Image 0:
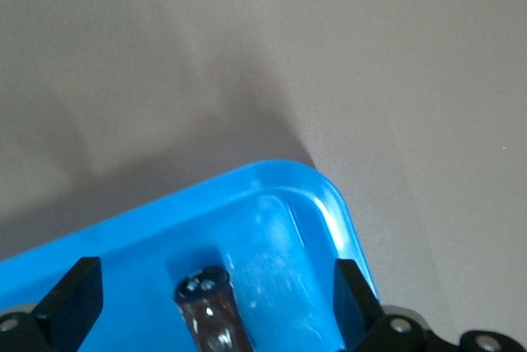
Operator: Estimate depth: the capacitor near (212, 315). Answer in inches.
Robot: About 7.4in.
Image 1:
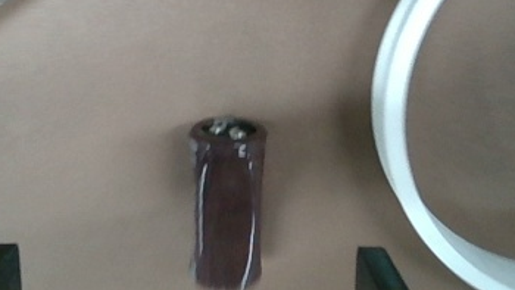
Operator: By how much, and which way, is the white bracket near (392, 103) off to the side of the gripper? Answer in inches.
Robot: Should be 2.8in right.
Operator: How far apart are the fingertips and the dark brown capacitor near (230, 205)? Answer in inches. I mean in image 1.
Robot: Around 2.1in, I'd say.
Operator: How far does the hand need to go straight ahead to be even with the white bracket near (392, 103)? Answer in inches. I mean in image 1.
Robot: Something like 1.7in.
